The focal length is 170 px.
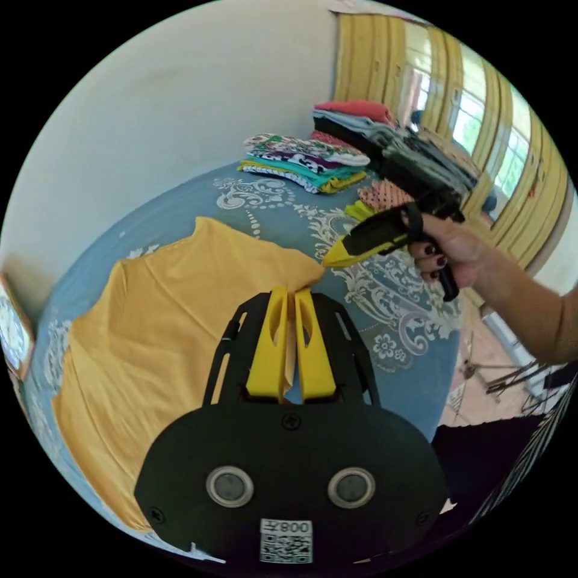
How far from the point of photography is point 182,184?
1.832 ft

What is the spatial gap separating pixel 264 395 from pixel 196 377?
0.672 feet

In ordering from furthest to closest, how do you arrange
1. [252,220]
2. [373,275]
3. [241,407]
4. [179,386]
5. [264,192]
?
[264,192]
[252,220]
[373,275]
[179,386]
[241,407]

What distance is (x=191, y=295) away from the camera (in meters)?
0.27

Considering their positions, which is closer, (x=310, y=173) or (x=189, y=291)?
(x=189, y=291)

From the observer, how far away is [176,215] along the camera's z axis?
0.43 m

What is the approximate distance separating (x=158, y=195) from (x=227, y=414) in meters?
0.85

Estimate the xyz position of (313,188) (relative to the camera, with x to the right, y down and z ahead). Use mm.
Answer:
(74, -359, 509)

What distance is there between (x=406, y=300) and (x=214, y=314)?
0.37 meters

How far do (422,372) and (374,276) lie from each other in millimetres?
216

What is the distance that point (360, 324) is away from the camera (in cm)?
28.0

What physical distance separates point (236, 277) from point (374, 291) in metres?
0.27

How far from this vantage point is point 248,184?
548mm

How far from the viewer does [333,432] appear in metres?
0.04

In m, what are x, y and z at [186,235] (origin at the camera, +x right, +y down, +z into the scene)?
(-0.278, -0.157, 0.382)

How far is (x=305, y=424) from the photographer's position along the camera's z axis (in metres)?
0.05

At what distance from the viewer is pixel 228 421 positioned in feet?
0.15

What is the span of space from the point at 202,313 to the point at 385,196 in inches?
21.60

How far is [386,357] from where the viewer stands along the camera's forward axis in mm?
248

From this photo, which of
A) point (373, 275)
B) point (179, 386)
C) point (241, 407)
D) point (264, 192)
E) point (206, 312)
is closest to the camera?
point (241, 407)

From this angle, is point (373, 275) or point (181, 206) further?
point (181, 206)

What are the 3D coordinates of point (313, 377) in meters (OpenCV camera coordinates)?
(0.009, 0.035, 0.067)

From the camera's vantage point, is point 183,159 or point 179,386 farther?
point 183,159
